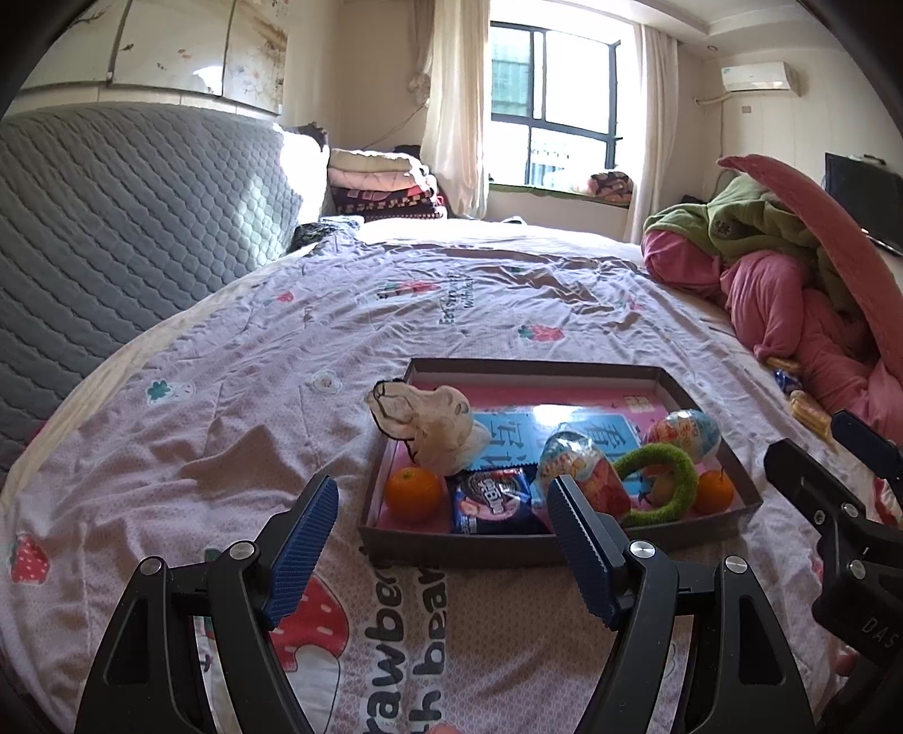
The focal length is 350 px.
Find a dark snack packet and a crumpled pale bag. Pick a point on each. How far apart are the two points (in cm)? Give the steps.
Dark snack packet: pixel (492, 501), depth: about 20.9 cm
Crumpled pale bag: pixel (435, 427), depth: about 22.9 cm
Gap in the image plane: about 5.8 cm
Depth gap = 22.9 - 20.9 = 2.0 cm
Distance = sqrt(gap in the image plane^2 + depth gap^2) = sqrt(5.8^2 + 2.0^2) = 6.1 cm
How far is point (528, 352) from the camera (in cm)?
44.9
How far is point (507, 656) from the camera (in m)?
0.15
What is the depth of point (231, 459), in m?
0.26
